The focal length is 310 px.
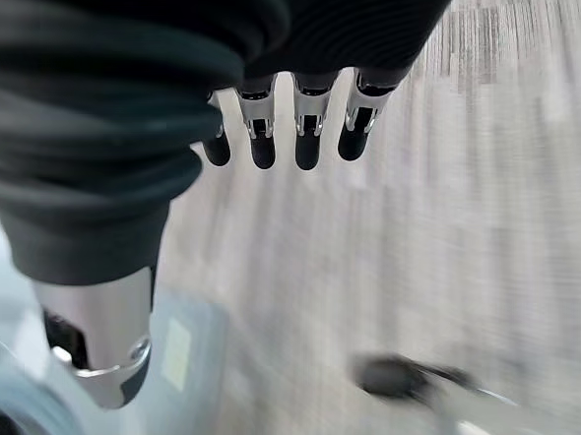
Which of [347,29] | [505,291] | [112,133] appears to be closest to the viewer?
[112,133]

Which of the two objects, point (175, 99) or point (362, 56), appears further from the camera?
point (362, 56)

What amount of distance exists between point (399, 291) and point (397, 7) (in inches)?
24.36

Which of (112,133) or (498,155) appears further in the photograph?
(498,155)

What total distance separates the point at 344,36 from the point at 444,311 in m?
0.626

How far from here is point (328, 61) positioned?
0.091 m

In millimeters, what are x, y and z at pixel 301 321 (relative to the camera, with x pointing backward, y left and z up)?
(-654, -24, -223)

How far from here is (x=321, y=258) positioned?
0.695 meters

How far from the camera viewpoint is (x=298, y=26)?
7.5 cm

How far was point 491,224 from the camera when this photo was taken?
636 millimetres

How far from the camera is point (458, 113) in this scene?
29.30 inches

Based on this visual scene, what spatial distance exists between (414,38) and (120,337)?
0.380ft

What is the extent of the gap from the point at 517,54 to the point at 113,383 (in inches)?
38.93

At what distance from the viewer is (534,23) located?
78.9cm

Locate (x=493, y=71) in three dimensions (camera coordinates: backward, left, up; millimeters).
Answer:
(-767, -469, 336)

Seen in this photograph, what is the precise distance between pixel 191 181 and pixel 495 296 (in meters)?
0.672

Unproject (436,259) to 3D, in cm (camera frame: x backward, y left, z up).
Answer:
(-63.7, -29.4, -8.5)

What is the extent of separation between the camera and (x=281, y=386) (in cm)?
61.3

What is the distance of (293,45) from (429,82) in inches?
32.82

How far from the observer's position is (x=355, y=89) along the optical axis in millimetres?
130

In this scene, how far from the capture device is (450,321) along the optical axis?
58.7 cm

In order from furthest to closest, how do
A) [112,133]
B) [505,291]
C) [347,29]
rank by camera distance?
[505,291]
[347,29]
[112,133]

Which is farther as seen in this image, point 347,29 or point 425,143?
point 425,143
